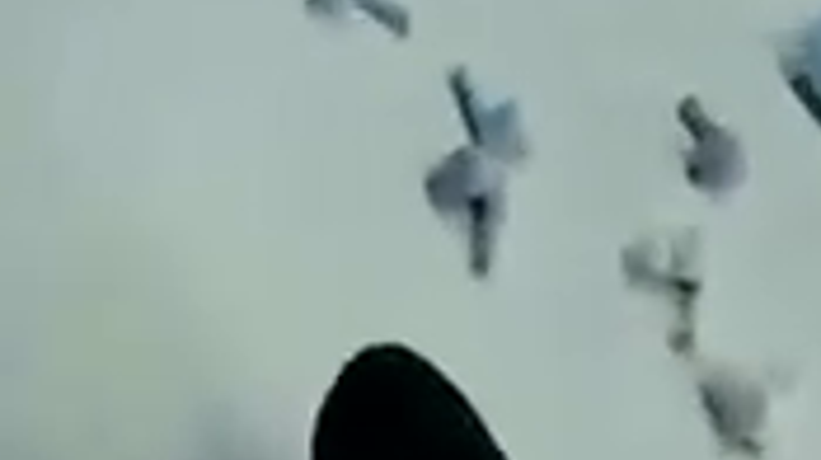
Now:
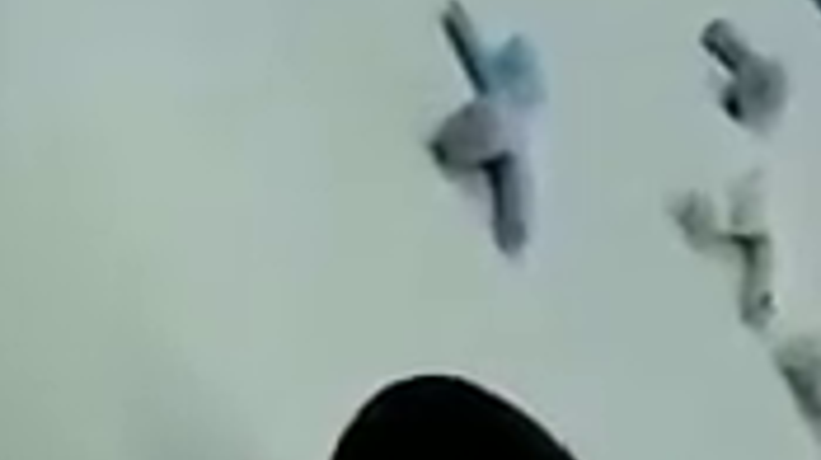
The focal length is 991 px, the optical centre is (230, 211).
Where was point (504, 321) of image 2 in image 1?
[463, 322]
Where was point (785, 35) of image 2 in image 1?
[749, 112]
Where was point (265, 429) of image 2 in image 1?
[263, 387]
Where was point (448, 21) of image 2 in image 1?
[454, 81]
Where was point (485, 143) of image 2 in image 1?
[472, 183]
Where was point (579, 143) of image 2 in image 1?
[551, 190]
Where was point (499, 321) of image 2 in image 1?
[459, 322]
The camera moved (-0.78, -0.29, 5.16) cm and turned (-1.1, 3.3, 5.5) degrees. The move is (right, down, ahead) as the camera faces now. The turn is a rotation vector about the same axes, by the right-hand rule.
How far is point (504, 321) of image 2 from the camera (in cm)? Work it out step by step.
Match in image 1: (463, 322)
Lens distortion: too large to triangulate
Estimated depth ≈ 18.7 cm
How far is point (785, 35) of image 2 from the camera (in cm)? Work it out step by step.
Match in image 1: (749, 112)
Lens distortion: too large to triangulate
Estimated depth ≈ 25.1 cm
